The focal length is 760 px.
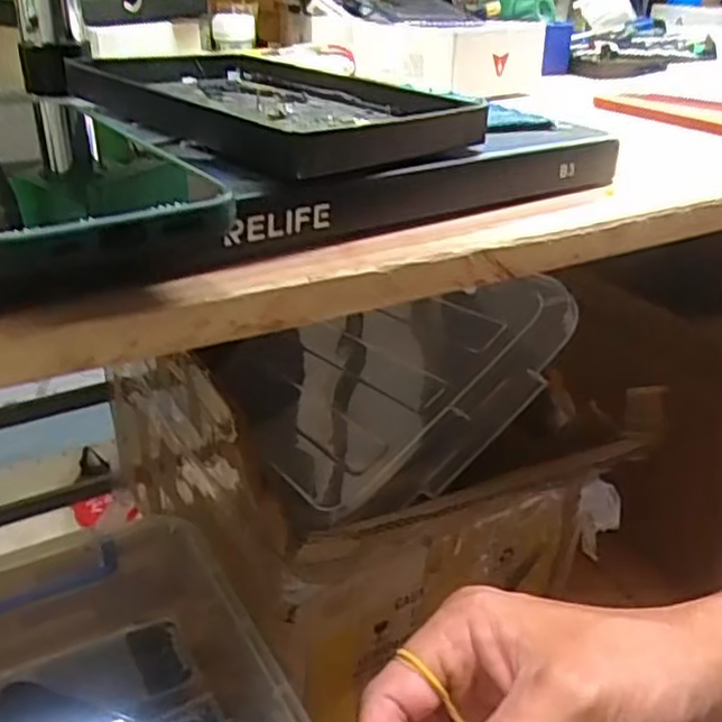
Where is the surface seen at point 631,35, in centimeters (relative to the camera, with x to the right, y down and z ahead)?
(25.2, -30.3, 70.4)

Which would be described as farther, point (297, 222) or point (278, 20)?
point (278, 20)

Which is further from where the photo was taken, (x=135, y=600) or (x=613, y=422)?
(x=135, y=600)

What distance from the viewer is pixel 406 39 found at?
20.64 inches

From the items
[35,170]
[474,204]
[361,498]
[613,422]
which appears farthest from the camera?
[613,422]

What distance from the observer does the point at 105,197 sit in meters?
0.375

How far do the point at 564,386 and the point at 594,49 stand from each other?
304mm

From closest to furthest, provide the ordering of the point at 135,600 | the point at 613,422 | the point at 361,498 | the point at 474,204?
the point at 474,204, the point at 361,498, the point at 613,422, the point at 135,600

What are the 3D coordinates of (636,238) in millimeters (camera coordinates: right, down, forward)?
(116, -52, 319)

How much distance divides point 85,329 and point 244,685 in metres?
0.644

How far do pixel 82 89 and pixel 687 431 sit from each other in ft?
1.686

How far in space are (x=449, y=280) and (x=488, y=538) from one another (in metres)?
0.502

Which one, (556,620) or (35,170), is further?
(35,170)

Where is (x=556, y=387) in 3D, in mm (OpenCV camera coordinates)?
(170, 23, 656)

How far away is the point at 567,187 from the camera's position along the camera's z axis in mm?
336

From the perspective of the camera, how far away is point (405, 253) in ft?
0.875

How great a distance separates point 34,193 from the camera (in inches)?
15.61

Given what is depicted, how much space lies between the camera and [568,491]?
23.11 inches

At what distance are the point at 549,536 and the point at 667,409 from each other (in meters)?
0.229

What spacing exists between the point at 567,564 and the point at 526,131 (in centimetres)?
65.7

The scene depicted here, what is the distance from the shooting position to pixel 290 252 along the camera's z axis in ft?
0.841

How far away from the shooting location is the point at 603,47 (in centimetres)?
67.1

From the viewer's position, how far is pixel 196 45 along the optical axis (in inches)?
21.12
